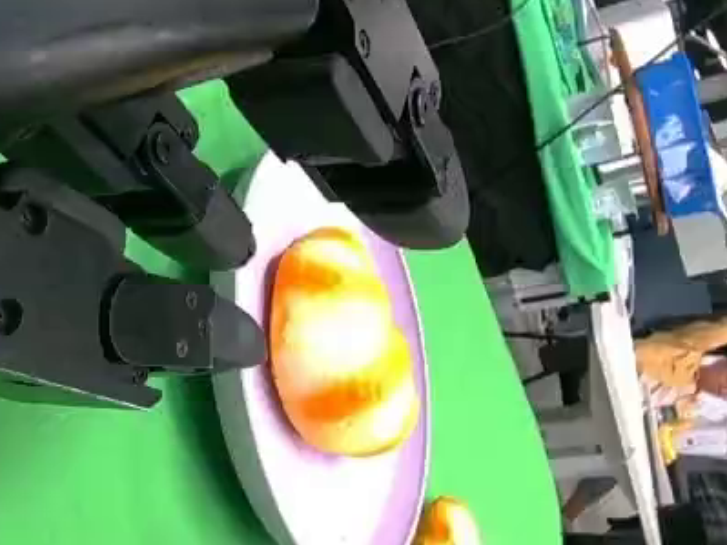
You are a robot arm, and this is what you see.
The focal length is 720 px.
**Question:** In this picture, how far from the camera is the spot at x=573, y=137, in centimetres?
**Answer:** I'd say 100.9 centimetres.

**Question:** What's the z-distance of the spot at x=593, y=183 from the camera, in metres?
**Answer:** Around 1.070 metres.

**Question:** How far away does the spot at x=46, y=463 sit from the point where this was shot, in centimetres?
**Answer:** Depth: 18.5 centimetres.

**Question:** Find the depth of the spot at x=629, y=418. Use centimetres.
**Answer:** Looks like 132.9 centimetres.

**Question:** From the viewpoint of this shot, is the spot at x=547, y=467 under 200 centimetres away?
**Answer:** Yep

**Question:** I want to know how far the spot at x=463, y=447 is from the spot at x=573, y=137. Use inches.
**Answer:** Approximately 24.2 inches.

